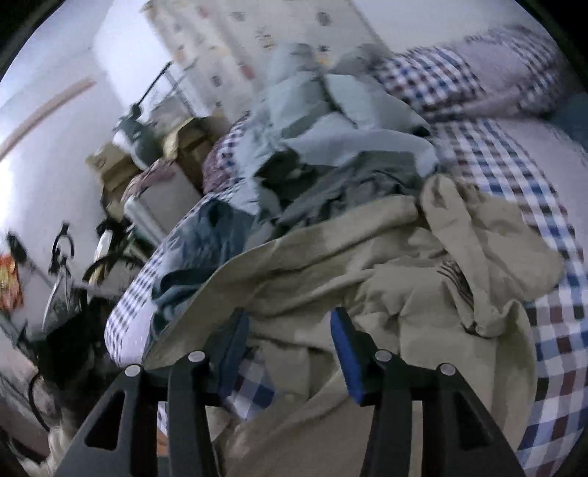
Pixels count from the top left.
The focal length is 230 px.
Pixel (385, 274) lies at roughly 21.8cm from the camera.
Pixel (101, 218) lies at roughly 143.0cm from the camera.
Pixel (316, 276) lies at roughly 26.1cm from the camera.
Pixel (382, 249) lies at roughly 24.3cm from the camera.
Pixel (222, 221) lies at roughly 48.0cm from the camera.
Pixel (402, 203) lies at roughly 24.8cm from the camera.
